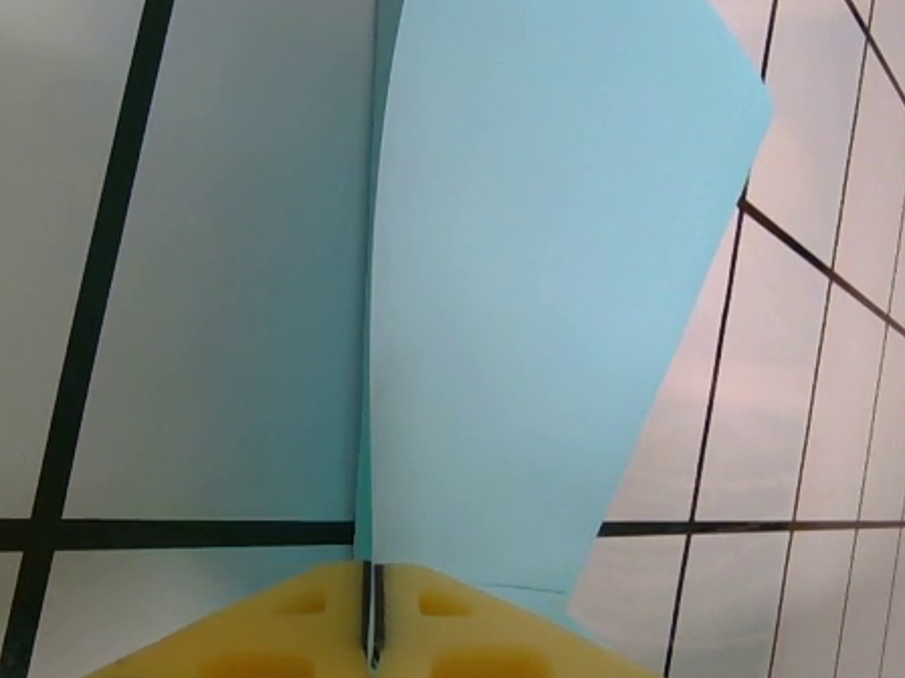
Question: how much further forward from the jaw tips to the blue paper @ column 578, row 111
I need it in millimetres.
Answer: about 100 mm

Question: In this wrist-cam shot, is the blue paper @ column 578, row 111 right of the fingers?
Answer: yes

Question: Quick one: in the hand's frame, is the blue paper @ column 578, row 111 up or down from the tool line, and how far? I need it in millimetres.
Answer: 36 mm up

